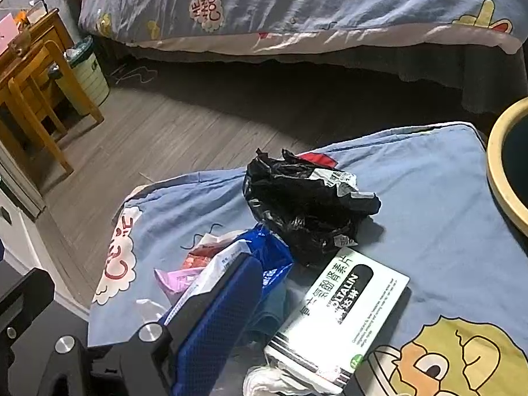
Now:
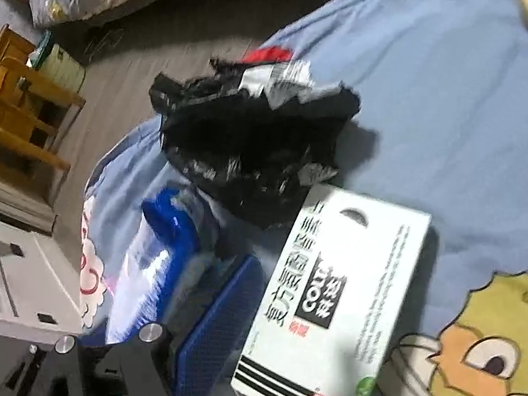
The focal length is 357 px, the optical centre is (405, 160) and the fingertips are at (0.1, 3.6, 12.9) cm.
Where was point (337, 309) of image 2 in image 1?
[347, 315]
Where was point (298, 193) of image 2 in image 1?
[332, 249]
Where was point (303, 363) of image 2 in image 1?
[319, 342]
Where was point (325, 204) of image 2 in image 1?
[349, 259]
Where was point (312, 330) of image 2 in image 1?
[330, 323]
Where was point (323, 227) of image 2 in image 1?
[346, 270]
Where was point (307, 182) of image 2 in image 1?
[339, 245]
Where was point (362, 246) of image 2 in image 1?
[368, 285]
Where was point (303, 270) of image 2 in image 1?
[330, 291]
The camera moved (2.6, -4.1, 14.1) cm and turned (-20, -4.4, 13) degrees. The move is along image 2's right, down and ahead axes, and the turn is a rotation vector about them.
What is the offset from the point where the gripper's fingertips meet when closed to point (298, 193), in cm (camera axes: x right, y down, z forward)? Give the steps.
In image 1: (332, 249)
Lens distortion: small
With the camera's turn undone = (332, 249) rotated by (20, 4.4, -13) degrees = (369, 134)
Shift in x = 369 - 298 = 71 px
Pixels from centre = 369 - 405 = -36 px
Depth = (focal length * move right - pixels from centre * move ahead) / shift = (357 * 2.6 - (-36) * 14.1) / 71 = (928.2 - (-507.6)) / 71 = 1435.8 / 71 = 20.2 cm
Right of the camera ≈ -6.3 cm
Down from the camera ≈ 1.9 cm
From the fingertips = (right, down, depth) - fingertips = (-6.3, 1.9, 20.2) - (0.1, 3.6, 12.9) = (-6.4, -1.7, 7.3) cm
If I closed now, would that point be between the fingertips? no
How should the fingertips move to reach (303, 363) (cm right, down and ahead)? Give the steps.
In image 1: (319, 342)
Lens distortion: significant, but it mostly cancels in the depth
With the camera's turn undone = (319, 342) rotated by (20, 4.4, -13) degrees = (380, 213)
Shift in y = 213 - 363 = -150 px
Pixels from centre = 213 - 160 = 53 px
Depth = (focal length * move down - pixels from centre * move ahead) / shift = (357 * (-4.1) - 53 * 14.1) / (-150) = (-1463.7 - 747.3) / (-150) = -2211 / (-150) = 14.7 cm
Right of the camera ≈ -4.9 cm
Down from the camera ≈ 9.8 cm
From the fingertips = (right, down, depth) - fingertips = (-4.9, 9.8, 14.7) - (0.1, 3.6, 12.9) = (-5.0, 6.2, 1.8) cm
If I closed now, would that point be between the fingertips? no
